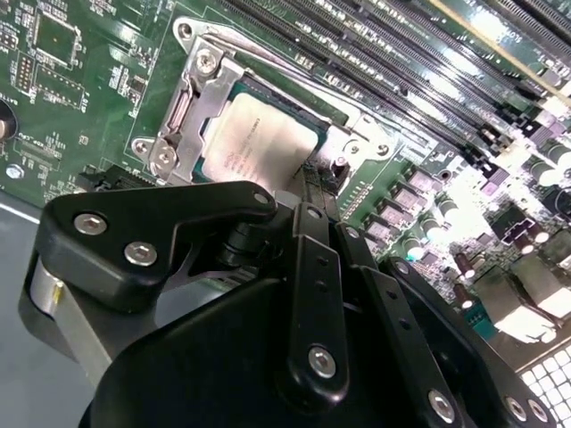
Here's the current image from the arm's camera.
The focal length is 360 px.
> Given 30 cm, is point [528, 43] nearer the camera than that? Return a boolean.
true
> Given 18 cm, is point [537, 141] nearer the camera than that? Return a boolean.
true
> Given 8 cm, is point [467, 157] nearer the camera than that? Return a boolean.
false
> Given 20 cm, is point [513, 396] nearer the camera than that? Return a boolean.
true
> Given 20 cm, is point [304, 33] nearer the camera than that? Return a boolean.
true
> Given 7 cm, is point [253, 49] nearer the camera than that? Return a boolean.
false
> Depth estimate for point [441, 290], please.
Roughly 19.7 cm from the viewpoint.
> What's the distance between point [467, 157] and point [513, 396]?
Roughly 9.7 cm.
